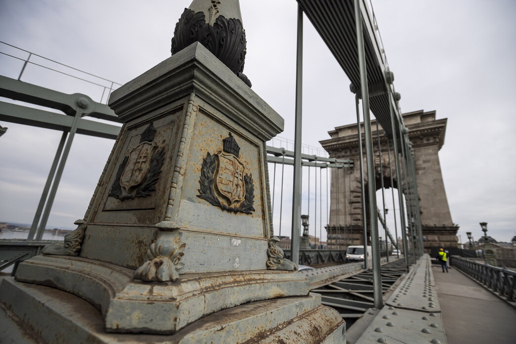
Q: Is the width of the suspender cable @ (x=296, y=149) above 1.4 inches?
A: Yes.
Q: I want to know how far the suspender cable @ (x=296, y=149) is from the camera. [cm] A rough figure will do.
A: 478 centimeters.
